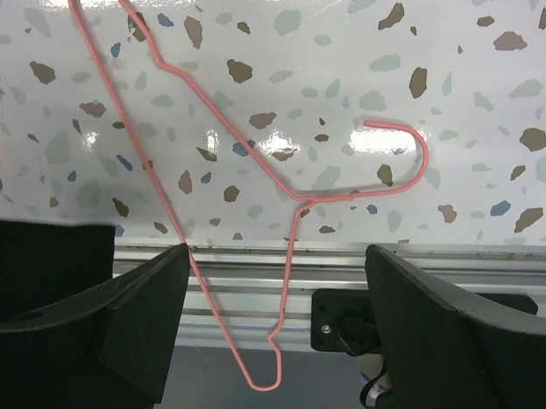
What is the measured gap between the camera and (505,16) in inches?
8.82

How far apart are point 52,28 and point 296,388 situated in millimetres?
398

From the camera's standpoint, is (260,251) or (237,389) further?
(237,389)

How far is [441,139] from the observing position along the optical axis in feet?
0.851

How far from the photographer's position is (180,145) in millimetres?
282

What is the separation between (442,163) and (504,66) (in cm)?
7.6

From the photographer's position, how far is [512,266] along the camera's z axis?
30.3 cm

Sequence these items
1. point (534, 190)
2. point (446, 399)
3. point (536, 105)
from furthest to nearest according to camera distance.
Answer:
point (534, 190) → point (536, 105) → point (446, 399)

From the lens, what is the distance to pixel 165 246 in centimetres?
32.6

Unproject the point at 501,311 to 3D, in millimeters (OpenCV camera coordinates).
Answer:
(52, 24, 76)

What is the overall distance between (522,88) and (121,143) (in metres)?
0.306

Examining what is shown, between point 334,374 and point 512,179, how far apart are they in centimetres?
25.3

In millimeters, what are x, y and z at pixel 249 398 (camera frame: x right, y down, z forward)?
(-27, 222, 388)

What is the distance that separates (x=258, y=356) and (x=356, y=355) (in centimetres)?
10.2

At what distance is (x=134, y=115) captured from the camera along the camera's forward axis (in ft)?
0.906

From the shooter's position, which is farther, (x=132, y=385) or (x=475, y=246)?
(x=475, y=246)

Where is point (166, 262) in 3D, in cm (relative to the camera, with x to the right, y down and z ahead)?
(-3.7, 2.0, 12.0)

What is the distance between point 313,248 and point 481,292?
157 mm

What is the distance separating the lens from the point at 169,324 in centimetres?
12.1

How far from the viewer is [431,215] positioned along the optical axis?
11.21 inches

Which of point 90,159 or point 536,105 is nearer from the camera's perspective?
point 536,105

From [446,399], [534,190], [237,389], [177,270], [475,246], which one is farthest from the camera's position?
[237,389]

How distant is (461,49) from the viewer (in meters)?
0.234
